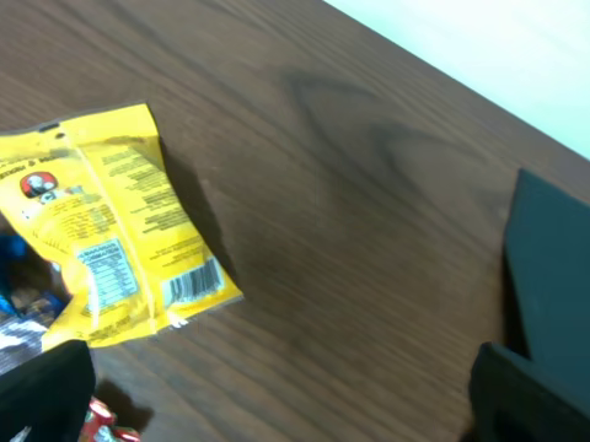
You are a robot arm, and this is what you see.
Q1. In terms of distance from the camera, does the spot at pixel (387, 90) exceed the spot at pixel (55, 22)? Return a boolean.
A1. true

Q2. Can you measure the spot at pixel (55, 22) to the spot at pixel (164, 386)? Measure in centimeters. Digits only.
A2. 27.0

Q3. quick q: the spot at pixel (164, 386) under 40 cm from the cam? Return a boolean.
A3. true

